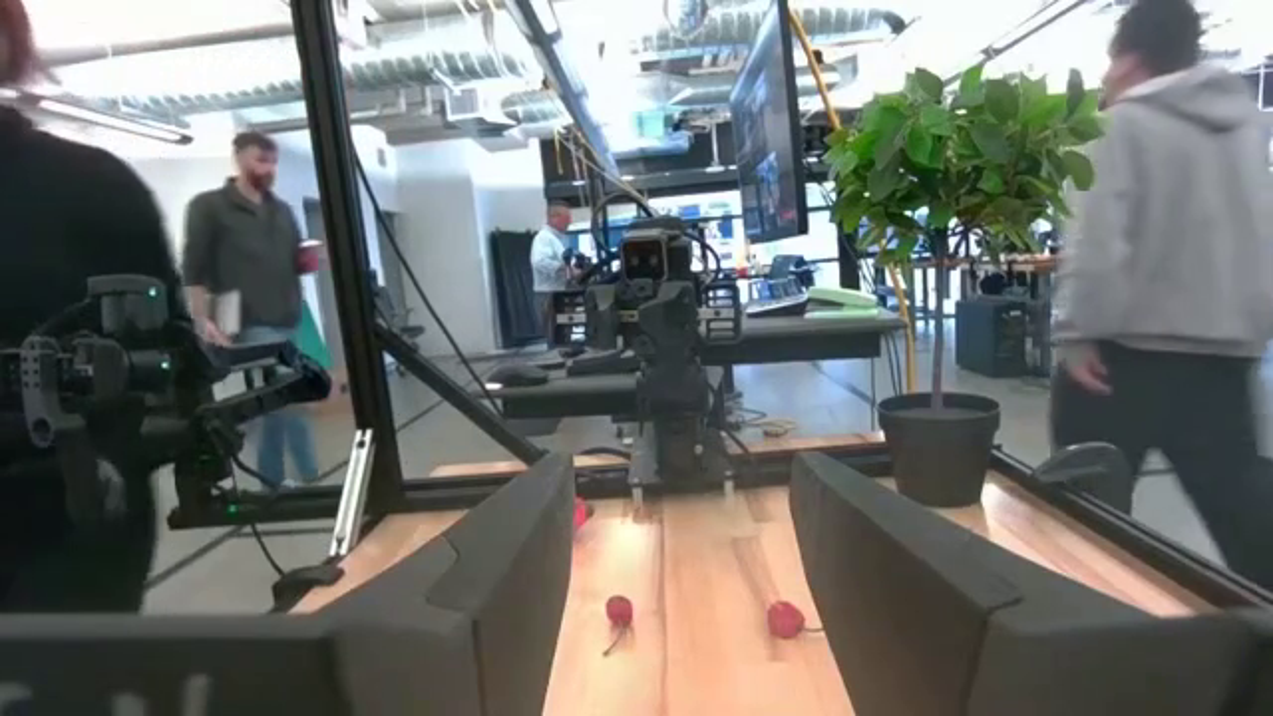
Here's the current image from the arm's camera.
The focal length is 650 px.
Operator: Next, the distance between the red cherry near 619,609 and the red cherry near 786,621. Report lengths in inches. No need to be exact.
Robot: Somewhere around 5 inches.
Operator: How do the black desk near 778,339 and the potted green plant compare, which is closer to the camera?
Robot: The potted green plant, it seems.
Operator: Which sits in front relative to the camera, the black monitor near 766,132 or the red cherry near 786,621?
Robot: I'd say the red cherry.
